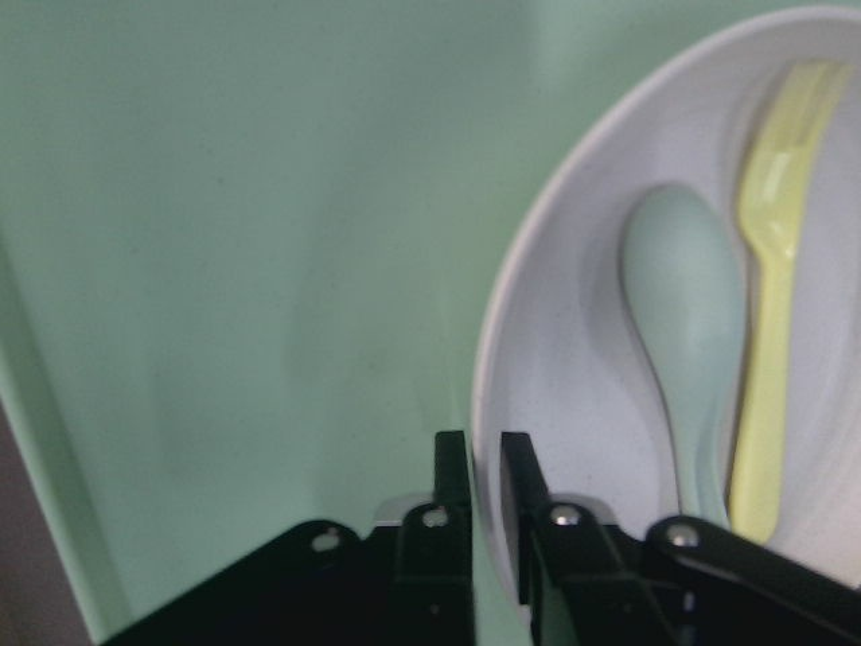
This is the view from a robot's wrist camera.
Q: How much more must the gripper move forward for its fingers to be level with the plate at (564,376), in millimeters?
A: 28
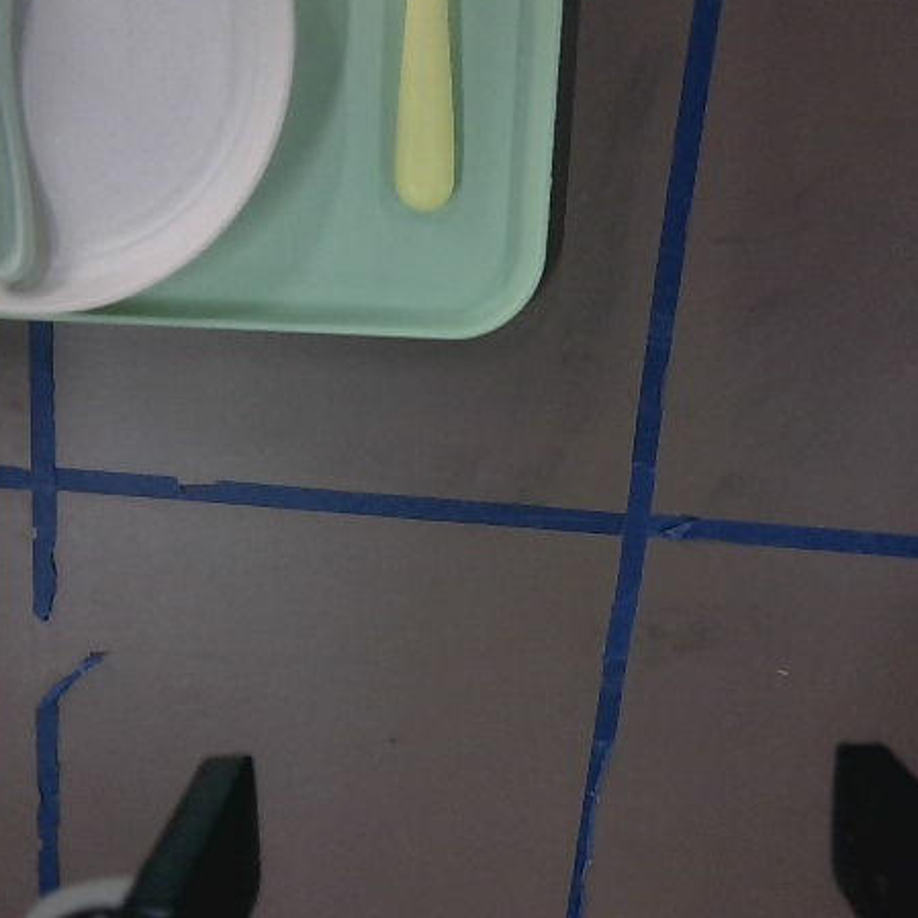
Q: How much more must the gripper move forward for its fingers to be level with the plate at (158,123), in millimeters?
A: 209
